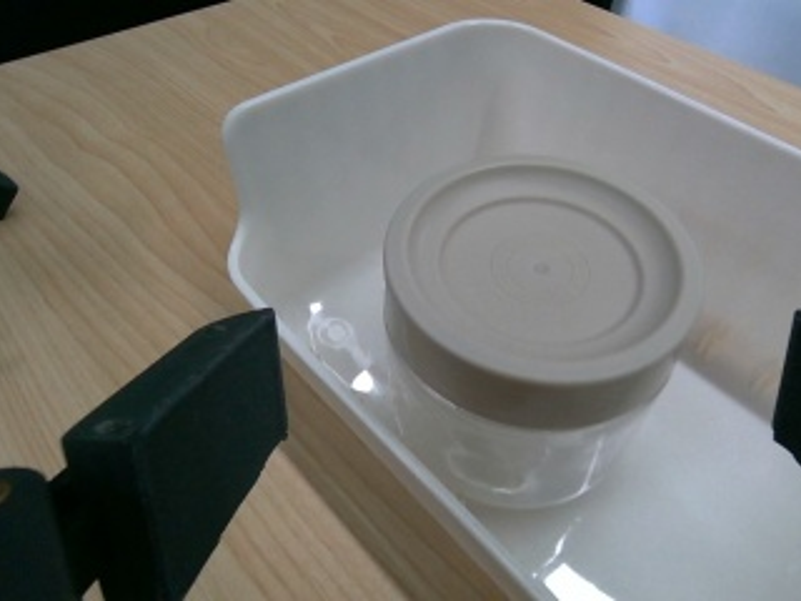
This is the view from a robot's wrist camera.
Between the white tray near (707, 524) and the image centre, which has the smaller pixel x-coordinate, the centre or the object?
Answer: the centre
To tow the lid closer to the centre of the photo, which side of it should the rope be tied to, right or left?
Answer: left
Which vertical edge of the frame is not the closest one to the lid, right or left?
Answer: left
